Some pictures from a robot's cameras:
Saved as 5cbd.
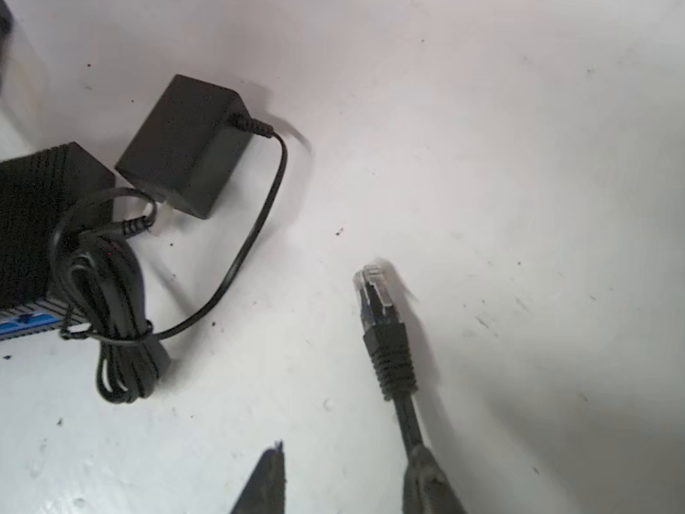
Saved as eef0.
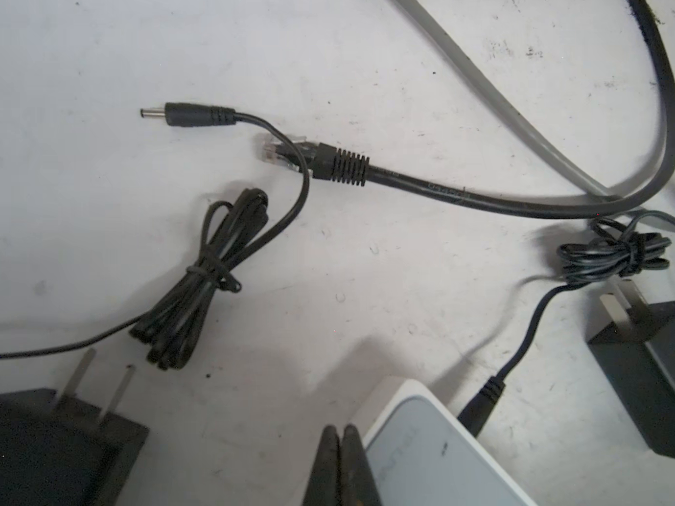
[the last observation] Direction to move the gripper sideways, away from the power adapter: right.
